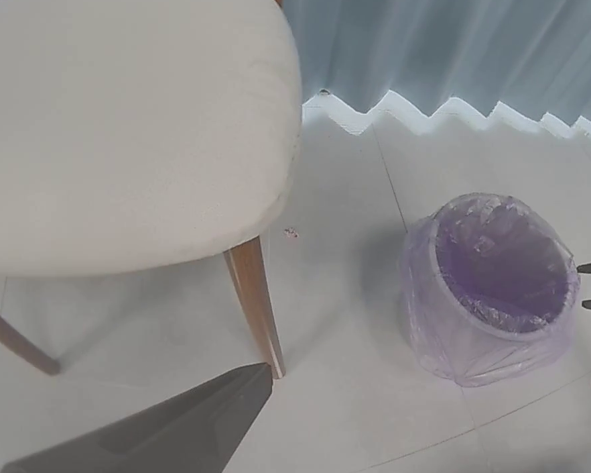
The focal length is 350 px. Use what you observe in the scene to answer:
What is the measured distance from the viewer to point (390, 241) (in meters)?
0.70

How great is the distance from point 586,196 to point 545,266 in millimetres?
643

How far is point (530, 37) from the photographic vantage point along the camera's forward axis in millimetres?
645

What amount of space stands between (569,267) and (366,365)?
1.201ft

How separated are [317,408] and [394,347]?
0.17 metres

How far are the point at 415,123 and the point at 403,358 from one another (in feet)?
2.08

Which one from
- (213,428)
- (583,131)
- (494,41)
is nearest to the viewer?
(213,428)

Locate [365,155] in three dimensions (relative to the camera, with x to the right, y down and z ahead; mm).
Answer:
(163, -196, 819)

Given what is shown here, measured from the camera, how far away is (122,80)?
0.23 meters

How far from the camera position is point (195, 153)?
0.654ft

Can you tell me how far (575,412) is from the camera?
491 millimetres

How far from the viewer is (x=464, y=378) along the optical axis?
41.1cm

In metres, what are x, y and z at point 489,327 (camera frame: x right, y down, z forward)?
(0.216, 0.113, 0.355)

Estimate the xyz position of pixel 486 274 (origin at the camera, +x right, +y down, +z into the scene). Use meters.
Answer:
(0.303, 0.069, 0.508)

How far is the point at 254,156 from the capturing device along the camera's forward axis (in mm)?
206

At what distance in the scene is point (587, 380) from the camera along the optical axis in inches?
20.46

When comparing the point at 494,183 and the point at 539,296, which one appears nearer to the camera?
the point at 539,296

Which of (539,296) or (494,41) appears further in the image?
(494,41)

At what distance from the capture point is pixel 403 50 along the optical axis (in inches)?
30.41

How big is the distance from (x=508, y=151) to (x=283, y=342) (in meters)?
0.81

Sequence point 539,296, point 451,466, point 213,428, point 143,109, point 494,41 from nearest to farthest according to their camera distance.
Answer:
point 213,428, point 143,109, point 539,296, point 451,466, point 494,41

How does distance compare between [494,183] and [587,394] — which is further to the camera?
[494,183]

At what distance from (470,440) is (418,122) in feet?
2.59
